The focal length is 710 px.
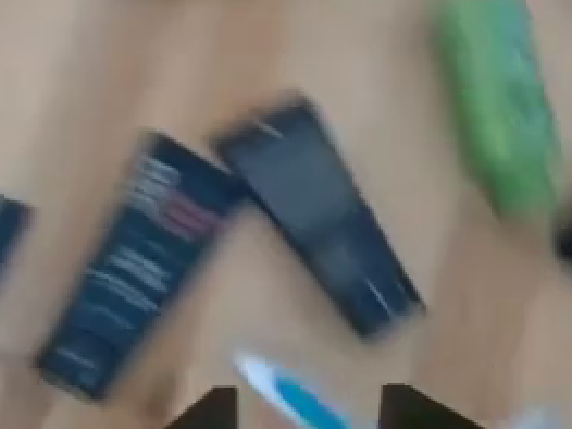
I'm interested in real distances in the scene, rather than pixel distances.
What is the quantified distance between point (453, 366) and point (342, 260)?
0.251 feet

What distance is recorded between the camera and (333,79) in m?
0.325

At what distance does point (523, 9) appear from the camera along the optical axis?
1.090 ft

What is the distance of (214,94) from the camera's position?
30.8cm

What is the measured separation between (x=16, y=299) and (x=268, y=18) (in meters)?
0.164

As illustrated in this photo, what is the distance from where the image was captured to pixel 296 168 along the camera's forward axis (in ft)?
0.952

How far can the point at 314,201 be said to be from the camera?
0.939ft

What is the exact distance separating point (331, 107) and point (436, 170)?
0.183 ft

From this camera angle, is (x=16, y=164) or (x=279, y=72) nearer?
(x=16, y=164)

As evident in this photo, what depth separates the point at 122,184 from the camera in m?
0.287

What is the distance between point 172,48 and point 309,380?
152 millimetres

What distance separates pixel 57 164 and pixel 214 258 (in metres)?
0.074

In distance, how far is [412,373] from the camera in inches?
11.90

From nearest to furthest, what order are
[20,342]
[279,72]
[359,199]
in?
[20,342]
[359,199]
[279,72]

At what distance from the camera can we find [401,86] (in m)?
0.333

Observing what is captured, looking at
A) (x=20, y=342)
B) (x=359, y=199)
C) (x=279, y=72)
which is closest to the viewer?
(x=20, y=342)

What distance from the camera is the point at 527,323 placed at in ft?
1.057

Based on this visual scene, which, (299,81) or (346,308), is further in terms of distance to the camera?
(299,81)

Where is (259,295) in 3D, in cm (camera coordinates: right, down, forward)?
(-1.1, 3.4, 29.3)

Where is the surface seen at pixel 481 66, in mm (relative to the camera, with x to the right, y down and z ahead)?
(84, -63, 315)

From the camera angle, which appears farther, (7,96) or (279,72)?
(279,72)

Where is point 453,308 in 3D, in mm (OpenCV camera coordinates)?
(74, 42, 314)

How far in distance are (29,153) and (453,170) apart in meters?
0.186
